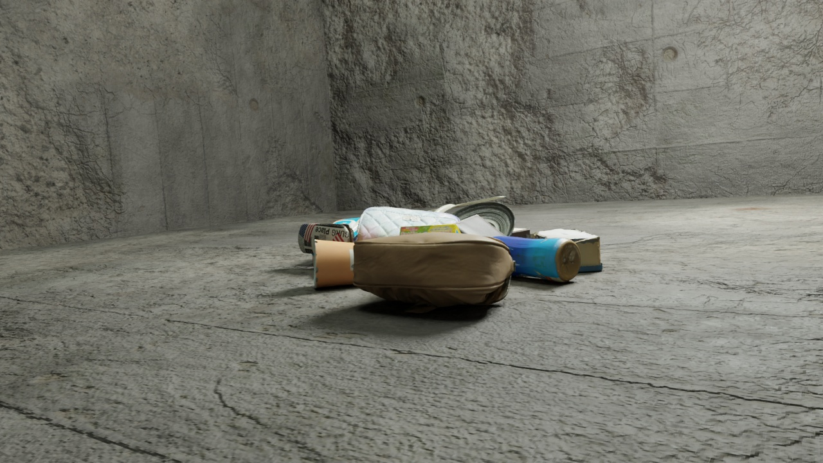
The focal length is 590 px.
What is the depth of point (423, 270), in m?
0.704
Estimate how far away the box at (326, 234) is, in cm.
116.8
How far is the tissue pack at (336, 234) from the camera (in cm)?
128.4
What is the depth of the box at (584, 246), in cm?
100.5
